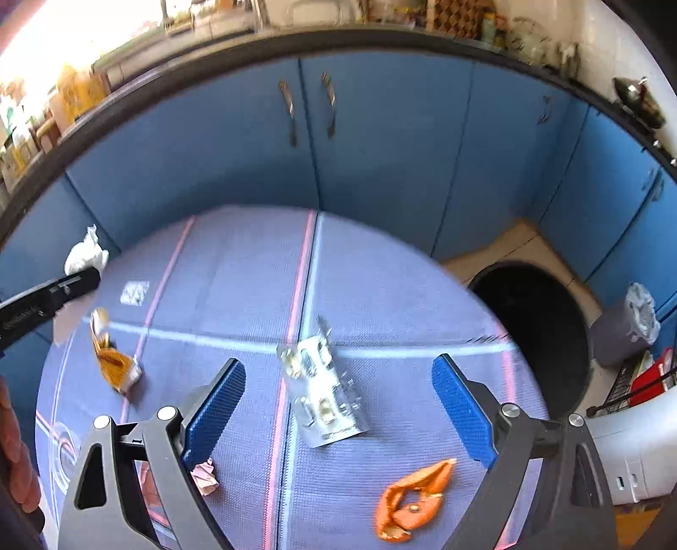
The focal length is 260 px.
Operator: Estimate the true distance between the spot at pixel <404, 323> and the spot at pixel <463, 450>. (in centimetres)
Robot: About 10.3 centimeters
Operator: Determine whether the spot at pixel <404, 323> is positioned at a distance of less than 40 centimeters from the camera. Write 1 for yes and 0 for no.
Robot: 1
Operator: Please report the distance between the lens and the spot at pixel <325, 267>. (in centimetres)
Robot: About 21.8 centimeters
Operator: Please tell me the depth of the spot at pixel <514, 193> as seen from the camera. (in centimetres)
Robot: About 77.0 centimeters
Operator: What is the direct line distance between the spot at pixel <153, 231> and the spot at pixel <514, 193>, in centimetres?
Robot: About 108.7 centimeters
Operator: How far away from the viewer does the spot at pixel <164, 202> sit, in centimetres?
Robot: About 31.9 centimeters
